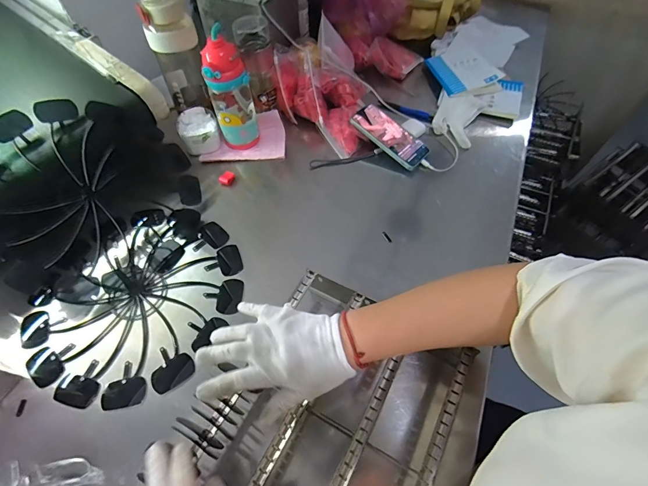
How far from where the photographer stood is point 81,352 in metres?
0.510

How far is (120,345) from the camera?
1.672 feet

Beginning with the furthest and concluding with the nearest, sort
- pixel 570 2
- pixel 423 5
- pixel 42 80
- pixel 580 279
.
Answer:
pixel 570 2 > pixel 423 5 > pixel 42 80 > pixel 580 279

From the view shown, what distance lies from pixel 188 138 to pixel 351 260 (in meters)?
0.518

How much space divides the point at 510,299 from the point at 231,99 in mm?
565

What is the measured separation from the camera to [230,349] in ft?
1.259

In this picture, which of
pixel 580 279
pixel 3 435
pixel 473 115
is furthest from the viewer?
pixel 473 115

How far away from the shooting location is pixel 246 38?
0.626m

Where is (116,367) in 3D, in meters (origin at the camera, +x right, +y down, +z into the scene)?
(-0.295, 0.177, 0.493)

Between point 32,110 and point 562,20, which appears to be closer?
point 32,110

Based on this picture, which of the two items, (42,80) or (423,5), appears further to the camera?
(423,5)

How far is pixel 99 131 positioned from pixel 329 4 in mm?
641

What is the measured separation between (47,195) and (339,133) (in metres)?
0.510

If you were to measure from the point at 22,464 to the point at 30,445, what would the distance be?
0.021 meters

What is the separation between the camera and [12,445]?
44.6 centimetres

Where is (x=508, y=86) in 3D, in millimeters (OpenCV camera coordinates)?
(411, -349, 777)

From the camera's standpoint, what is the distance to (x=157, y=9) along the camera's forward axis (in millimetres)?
577

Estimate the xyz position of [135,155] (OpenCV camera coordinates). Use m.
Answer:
(-0.350, -0.163, 0.647)

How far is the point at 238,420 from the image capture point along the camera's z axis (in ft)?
1.596

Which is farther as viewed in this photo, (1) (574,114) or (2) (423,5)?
(1) (574,114)

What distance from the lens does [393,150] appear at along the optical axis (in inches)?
26.17

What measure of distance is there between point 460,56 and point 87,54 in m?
0.799

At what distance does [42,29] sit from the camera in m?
0.658
